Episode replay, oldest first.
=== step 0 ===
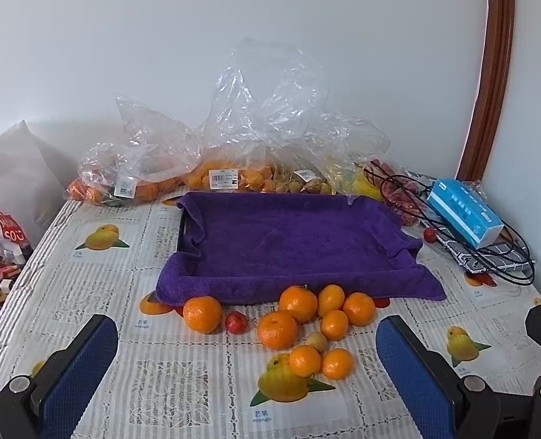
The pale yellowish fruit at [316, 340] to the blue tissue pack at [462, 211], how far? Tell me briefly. That's roughly 0.403 metres.
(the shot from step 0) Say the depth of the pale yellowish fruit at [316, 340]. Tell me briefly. Looks like 0.308 metres.
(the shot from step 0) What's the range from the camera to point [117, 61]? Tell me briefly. Around 0.520 metres.
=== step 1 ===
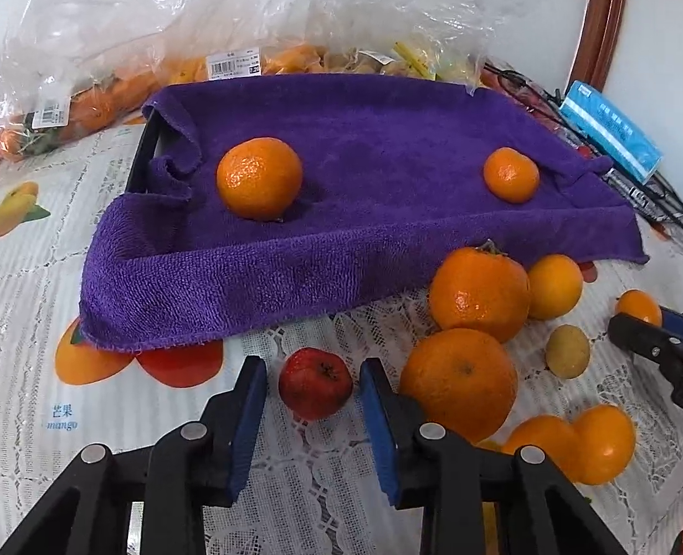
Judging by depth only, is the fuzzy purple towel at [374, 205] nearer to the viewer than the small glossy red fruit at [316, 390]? no
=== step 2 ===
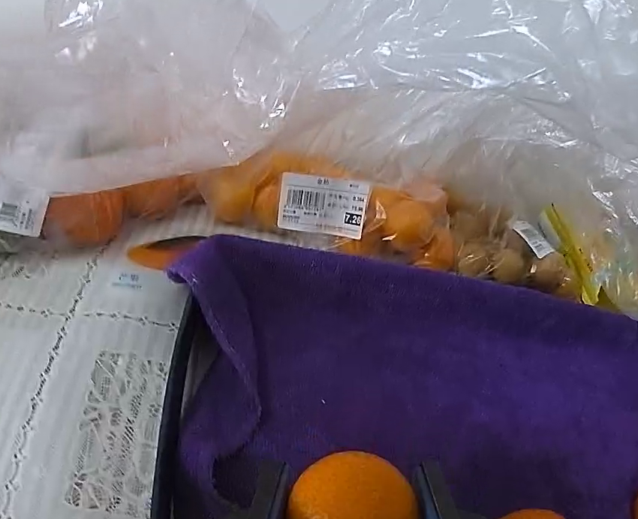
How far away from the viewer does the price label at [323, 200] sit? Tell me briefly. 0.291 metres from the camera.
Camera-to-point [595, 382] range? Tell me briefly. Estimated at 0.253 metres.
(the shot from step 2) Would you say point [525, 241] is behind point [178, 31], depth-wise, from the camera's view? yes
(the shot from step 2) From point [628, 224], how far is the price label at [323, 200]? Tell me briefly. Roughly 0.191 metres in a straight line.
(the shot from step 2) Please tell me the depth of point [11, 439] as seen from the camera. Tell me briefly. 0.144 metres from the camera.
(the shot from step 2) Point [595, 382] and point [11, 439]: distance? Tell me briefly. About 0.323 metres.
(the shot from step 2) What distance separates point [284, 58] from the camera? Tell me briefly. Somewhere near 0.176 metres.
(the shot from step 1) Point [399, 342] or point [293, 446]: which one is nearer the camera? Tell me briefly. Point [293, 446], by the look of it.
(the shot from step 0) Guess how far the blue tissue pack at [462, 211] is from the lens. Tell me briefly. About 0.510 metres from the camera.
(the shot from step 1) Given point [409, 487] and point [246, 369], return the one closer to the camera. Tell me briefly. Point [409, 487], it seems.
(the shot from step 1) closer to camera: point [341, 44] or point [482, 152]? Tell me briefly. Point [482, 152] is closest.
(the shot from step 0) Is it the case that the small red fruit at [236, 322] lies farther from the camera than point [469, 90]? no
